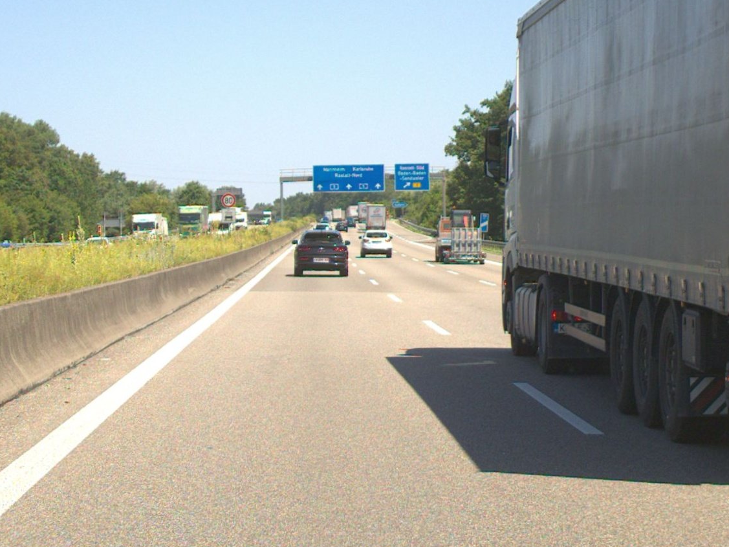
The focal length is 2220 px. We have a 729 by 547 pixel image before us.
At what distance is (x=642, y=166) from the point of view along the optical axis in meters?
18.3

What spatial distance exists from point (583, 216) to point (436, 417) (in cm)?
347

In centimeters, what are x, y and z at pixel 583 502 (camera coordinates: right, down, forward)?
(132, 137, 1340)

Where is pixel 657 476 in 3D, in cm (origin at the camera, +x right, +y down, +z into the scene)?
(196, 135, 1489)

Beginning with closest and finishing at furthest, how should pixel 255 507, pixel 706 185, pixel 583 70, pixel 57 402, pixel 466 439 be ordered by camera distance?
pixel 255 507 < pixel 706 185 < pixel 466 439 < pixel 57 402 < pixel 583 70

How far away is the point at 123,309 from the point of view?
31.6 meters

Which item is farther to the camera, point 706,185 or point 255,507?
point 706,185

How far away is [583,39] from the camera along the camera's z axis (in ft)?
73.5

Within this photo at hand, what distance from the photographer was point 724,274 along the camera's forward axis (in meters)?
14.5

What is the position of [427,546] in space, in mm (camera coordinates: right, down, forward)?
(325, 1398, 11456)

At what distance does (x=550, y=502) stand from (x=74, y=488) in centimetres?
301

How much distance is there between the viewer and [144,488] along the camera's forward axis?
14.1 m

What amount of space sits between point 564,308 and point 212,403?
15.9 ft

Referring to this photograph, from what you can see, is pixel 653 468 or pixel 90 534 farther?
pixel 653 468

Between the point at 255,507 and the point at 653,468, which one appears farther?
the point at 653,468

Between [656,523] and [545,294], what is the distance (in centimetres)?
1410

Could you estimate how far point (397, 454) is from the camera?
1633 cm

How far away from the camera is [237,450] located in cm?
1653

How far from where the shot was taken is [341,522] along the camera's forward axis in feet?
40.7

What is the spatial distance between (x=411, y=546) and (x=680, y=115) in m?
5.94

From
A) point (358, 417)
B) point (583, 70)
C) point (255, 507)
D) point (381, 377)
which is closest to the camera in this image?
point (255, 507)

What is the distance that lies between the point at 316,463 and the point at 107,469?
60.1 inches

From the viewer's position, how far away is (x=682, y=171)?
1629 centimetres
